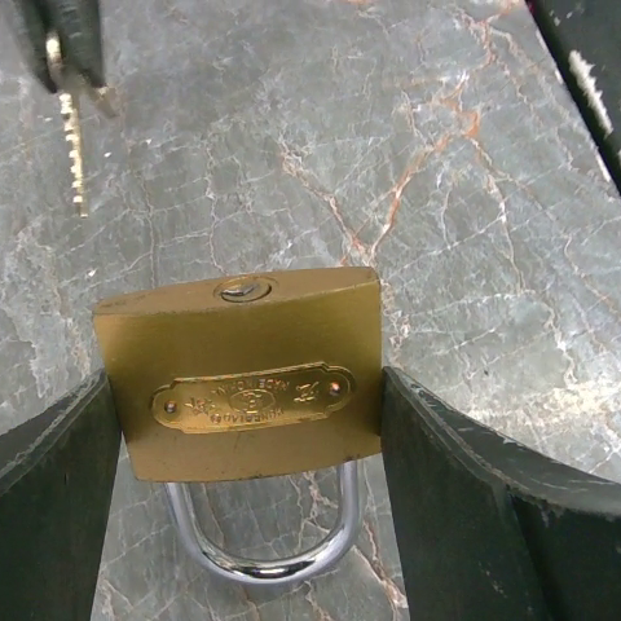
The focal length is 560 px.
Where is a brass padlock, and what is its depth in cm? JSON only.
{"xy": [243, 355], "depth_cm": 12.8}
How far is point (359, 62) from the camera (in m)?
0.27
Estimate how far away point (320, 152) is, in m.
0.26
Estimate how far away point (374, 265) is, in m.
0.23
